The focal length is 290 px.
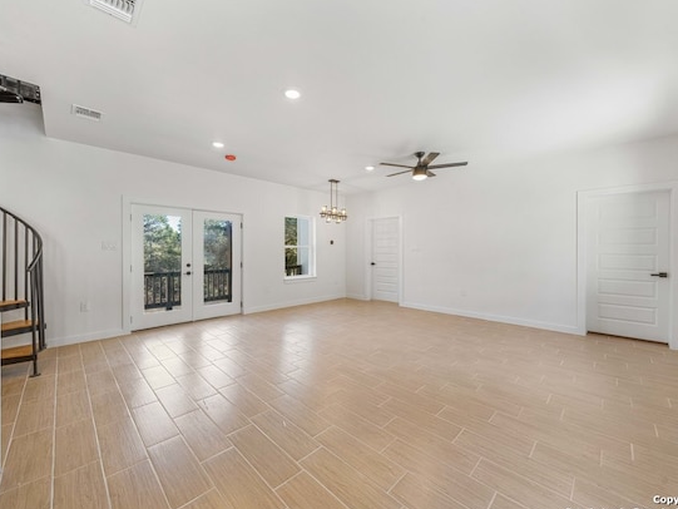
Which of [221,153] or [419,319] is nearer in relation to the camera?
[221,153]

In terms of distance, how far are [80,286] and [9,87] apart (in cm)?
252

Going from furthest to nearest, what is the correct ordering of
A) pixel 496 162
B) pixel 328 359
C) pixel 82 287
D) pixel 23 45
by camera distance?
1. pixel 496 162
2. pixel 82 287
3. pixel 328 359
4. pixel 23 45

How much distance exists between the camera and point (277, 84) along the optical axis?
8.60 feet

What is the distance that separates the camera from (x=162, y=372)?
311cm

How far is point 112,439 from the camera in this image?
2041mm

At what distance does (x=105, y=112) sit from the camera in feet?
10.4

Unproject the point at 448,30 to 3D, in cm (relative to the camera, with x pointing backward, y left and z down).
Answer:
(-197, -74, -151)

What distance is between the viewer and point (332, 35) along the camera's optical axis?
2014mm

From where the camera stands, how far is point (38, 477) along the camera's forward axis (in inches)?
67.0

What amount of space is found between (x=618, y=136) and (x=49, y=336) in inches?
316

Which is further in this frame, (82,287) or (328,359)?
(82,287)

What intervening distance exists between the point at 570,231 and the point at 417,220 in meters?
2.70

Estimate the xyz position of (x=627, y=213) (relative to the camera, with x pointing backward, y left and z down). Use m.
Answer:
(-4.26, -4.17, -0.59)

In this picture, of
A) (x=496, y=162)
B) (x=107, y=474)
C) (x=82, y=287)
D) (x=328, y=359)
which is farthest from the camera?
(x=496, y=162)

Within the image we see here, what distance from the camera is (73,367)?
3236 mm

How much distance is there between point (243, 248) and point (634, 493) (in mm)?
5757

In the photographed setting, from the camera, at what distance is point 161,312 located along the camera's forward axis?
492 centimetres

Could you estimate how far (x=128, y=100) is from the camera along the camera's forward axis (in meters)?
2.92

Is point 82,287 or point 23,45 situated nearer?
point 23,45

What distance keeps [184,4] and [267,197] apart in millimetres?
4657

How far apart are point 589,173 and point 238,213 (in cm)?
599

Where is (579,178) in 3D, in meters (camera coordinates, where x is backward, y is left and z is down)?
(-4.54, -3.71, -1.18)
